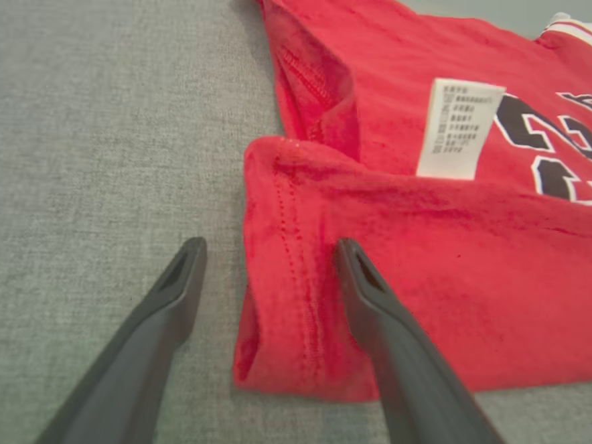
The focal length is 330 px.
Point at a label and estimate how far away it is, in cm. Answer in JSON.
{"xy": [464, 101], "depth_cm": 10.1}
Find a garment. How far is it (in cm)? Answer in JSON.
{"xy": [530, 256], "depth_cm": 12.4}
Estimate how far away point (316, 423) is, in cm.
9.0
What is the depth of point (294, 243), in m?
0.107
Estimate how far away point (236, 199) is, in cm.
12.1
